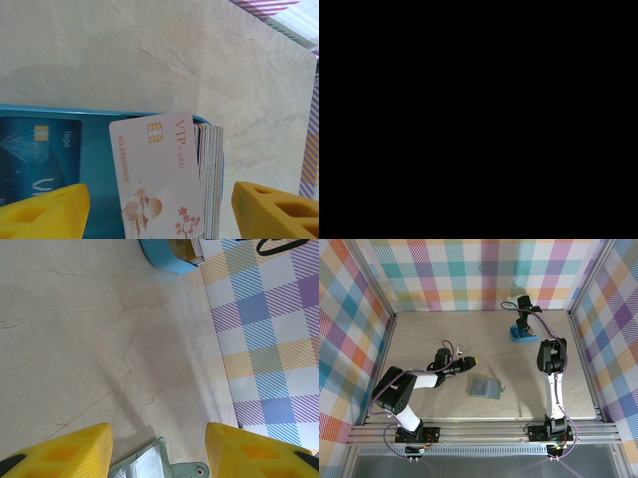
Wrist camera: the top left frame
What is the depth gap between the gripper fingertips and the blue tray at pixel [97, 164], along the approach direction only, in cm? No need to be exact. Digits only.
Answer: 6
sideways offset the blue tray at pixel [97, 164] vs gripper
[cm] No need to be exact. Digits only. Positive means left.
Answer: 5
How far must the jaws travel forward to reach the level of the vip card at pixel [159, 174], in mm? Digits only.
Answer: 25
